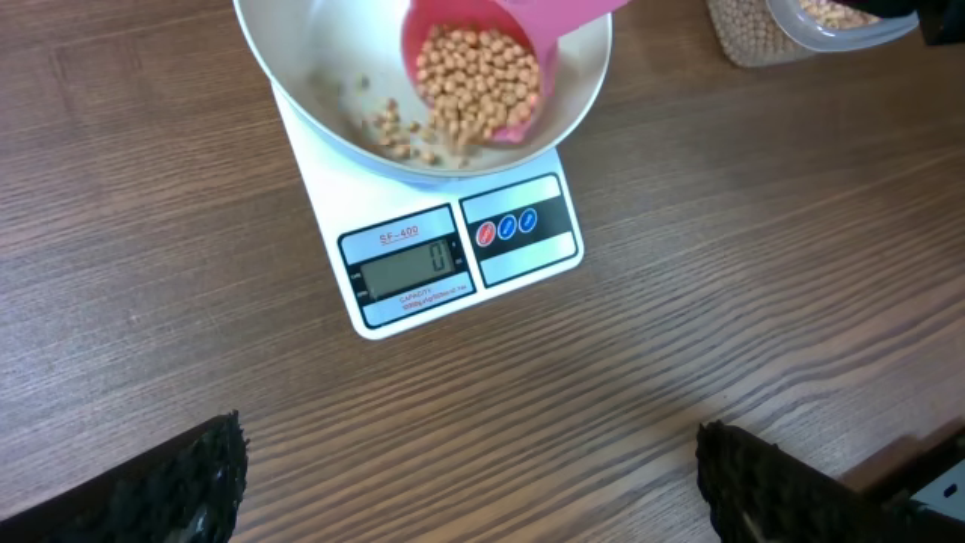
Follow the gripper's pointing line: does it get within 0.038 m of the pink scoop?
no
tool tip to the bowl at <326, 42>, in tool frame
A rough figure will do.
left by 0.08 m, up by 0.07 m and forward by 0.21 m
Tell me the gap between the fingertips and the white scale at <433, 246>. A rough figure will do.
0.20 m
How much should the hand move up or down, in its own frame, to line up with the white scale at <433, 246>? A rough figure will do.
down by 0.04 m
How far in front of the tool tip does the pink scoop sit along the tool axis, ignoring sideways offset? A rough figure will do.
0.23 m
